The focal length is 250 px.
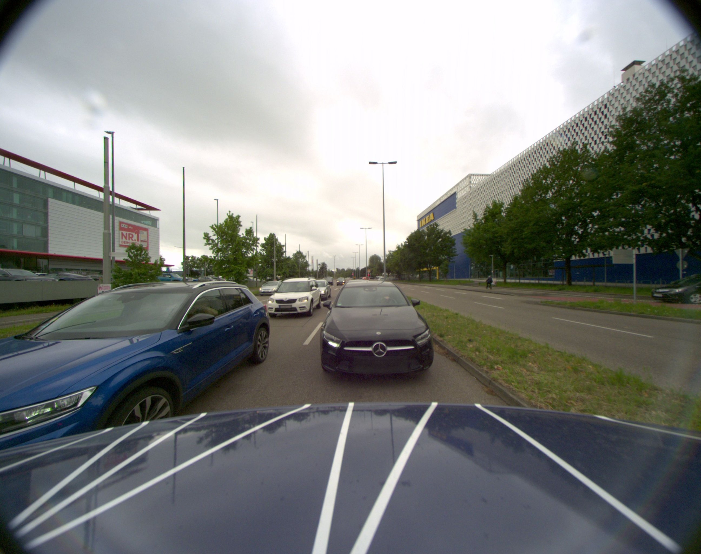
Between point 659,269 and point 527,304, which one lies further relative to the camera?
point 659,269

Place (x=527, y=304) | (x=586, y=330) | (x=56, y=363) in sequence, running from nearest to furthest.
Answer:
1. (x=56, y=363)
2. (x=586, y=330)
3. (x=527, y=304)

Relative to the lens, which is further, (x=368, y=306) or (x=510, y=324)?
(x=510, y=324)

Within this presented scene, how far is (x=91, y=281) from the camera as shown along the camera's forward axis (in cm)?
1985

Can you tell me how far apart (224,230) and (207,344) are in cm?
3211

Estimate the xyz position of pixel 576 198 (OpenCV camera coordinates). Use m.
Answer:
(23.51, -8.43, 25.76)

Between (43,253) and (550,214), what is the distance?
93343 millimetres

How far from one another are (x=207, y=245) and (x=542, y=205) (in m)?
39.8

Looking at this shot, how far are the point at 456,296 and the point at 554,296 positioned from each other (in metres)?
7.62

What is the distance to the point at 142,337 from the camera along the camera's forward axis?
351 cm

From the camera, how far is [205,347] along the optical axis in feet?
9.58

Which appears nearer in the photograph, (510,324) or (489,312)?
(510,324)

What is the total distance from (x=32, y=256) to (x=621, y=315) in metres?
95.5

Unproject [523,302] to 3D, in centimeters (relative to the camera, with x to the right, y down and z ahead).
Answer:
(1156, 155, 1653)

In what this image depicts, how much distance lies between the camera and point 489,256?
141ft

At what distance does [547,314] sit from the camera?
10.9 meters

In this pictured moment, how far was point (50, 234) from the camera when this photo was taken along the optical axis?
2371 inches

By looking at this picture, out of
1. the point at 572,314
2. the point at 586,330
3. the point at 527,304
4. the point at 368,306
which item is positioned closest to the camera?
the point at 368,306

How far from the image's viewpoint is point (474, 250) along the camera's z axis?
132ft

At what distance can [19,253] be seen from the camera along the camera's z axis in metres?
50.8

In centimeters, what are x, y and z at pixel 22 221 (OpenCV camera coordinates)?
(-7376, -1304, 5520)

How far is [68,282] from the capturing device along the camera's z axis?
1872 centimetres

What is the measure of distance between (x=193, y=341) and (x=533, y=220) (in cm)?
3408
